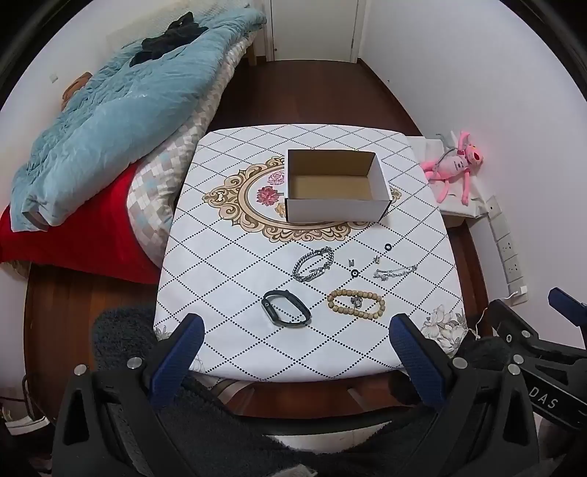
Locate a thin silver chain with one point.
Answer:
(394, 272)

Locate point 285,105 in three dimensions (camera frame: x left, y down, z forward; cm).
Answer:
(6.0, -96.0, 128.8)

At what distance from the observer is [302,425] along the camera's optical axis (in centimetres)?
29.7

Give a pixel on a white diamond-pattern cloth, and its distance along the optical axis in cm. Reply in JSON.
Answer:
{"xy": [227, 257], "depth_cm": 38.2}

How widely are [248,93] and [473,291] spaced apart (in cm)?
188.5

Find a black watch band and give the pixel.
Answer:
[286,311]

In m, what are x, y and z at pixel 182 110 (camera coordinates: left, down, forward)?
(0.310, -0.382, 0.475)

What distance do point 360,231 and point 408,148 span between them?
314mm

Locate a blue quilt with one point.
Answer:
[110,110]

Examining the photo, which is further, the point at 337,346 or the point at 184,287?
the point at 184,287

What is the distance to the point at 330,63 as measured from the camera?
167.1cm

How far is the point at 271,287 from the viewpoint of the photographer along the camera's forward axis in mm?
361

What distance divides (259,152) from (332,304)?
371 millimetres

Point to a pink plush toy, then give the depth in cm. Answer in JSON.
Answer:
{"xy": [459, 165], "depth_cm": 70.8}

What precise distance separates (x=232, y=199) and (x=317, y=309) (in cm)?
26.7

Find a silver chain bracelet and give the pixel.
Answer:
[314,264]

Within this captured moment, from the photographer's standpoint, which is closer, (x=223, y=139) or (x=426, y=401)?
(x=426, y=401)

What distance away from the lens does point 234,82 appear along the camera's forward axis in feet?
4.842

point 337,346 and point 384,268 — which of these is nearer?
point 337,346

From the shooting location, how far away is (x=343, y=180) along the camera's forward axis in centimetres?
44.6

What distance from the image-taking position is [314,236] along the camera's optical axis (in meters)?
0.398

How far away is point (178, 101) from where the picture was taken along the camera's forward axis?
44.9 centimetres

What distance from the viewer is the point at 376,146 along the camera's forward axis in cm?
50.0
